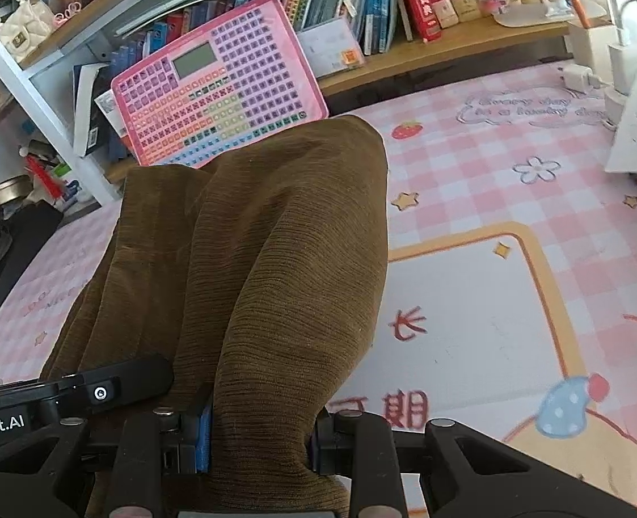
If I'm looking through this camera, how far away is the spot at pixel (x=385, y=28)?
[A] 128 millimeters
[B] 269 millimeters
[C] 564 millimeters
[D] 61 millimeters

[C] 564 millimeters

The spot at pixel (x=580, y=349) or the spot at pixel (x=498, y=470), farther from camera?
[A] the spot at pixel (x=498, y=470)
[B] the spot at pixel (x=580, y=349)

[B] the spot at pixel (x=580, y=349)

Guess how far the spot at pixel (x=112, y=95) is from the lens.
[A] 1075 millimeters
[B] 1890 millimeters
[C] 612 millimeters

[C] 612 millimeters

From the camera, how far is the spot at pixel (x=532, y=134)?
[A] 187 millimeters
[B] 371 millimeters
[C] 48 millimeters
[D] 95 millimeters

[B] 371 millimeters

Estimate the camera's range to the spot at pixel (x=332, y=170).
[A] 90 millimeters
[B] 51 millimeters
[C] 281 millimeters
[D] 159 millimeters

[D] 159 millimeters

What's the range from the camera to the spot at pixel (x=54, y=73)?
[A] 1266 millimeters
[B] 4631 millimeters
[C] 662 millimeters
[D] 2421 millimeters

[C] 662 millimeters

